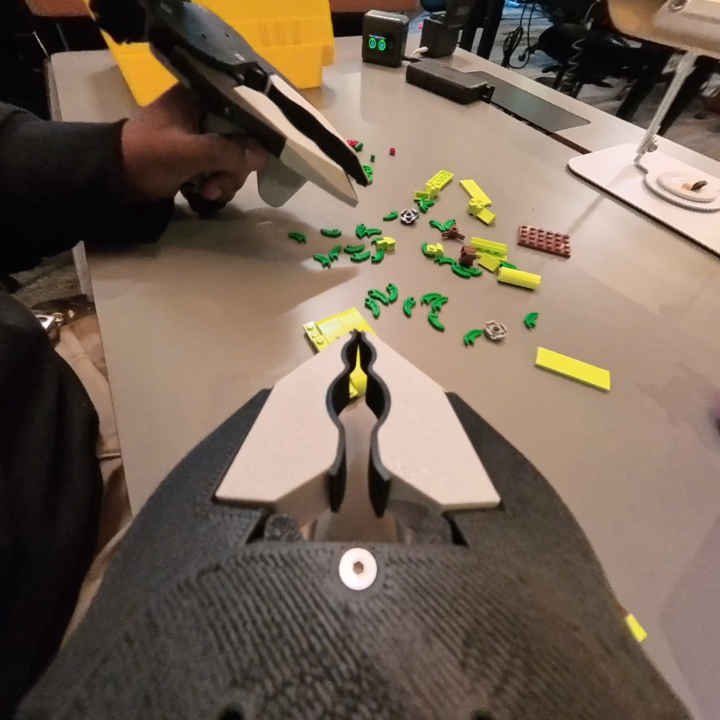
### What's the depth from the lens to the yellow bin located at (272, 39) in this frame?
406 mm

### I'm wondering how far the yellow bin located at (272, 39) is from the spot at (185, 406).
512 mm

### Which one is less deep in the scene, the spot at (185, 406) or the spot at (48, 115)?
The spot at (185, 406)

